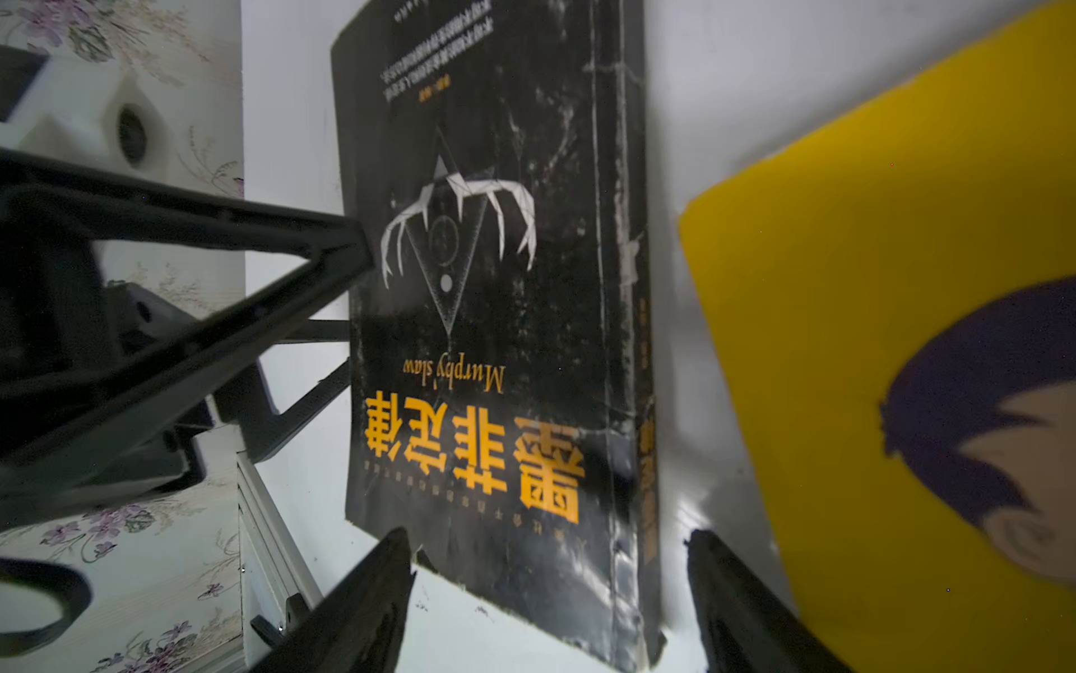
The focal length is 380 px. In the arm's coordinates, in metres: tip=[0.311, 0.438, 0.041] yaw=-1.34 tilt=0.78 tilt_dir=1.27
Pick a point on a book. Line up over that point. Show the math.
Book: at (491, 132)
Where the gripper would land: (580, 521)
Error right in the picture: about -0.040 m
Error up in the picture: about 0.110 m
Picture right, in the arm's axes = (cos(yaw), sin(yaw)) = (cos(-1.34), sin(-1.34)) = (0.229, -0.973)
Picture up, in the arm's axes = (-sin(yaw), cos(yaw)) = (0.973, 0.229)
Move = error right * picture right + error up * picture up = -0.040 * (0.229, -0.973) + 0.110 * (0.973, 0.229) = (0.098, 0.064) m
New position = tip + move = (0.311, 0.438) + (0.098, 0.064) = (0.409, 0.502) m
Distance to move = sqrt(0.098^2 + 0.064^2) = 0.117 m
Lined up to begin with (within 0.02 m)? 0.117 >= 0.02, so no
